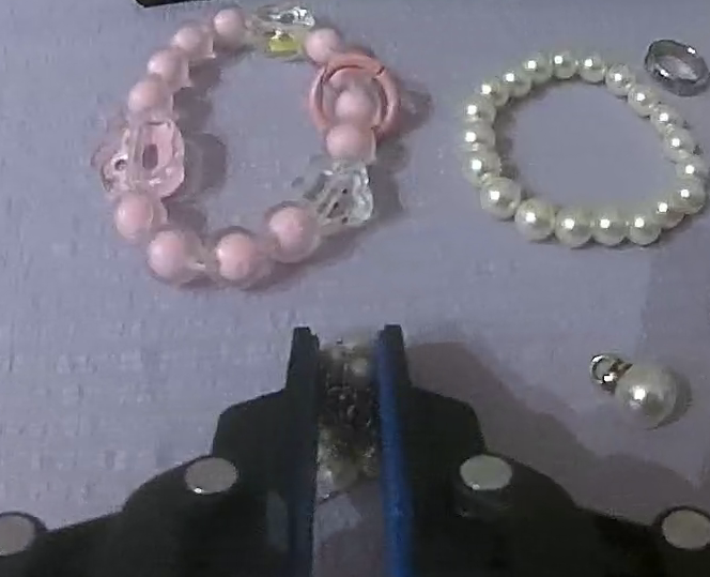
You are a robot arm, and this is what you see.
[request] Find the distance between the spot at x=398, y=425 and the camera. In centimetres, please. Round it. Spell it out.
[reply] nine centimetres
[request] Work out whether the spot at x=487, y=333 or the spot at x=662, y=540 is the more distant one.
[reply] the spot at x=487, y=333
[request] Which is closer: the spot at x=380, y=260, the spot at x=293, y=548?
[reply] the spot at x=293, y=548
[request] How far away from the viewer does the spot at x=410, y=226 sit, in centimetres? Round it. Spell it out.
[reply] fifteen centimetres
